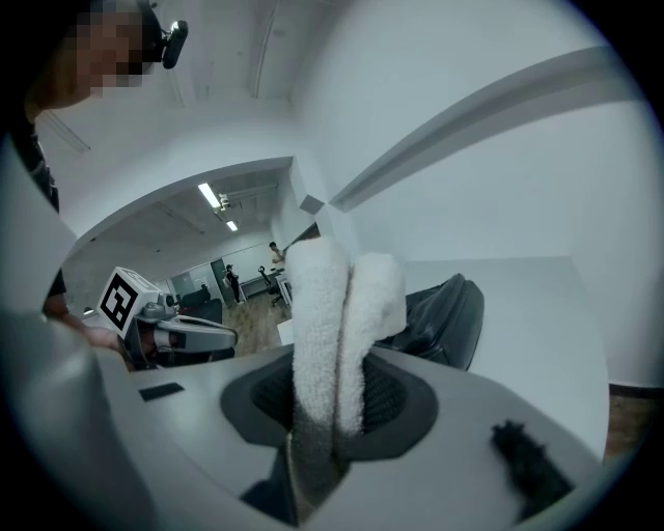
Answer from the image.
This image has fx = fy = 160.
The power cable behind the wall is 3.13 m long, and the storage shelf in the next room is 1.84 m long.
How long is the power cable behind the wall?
3.13 m
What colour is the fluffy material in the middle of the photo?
White
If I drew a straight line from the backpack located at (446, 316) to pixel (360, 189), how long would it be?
1.35 metres
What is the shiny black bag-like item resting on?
A pale, flat surface
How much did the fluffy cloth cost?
Can't tell from the photo
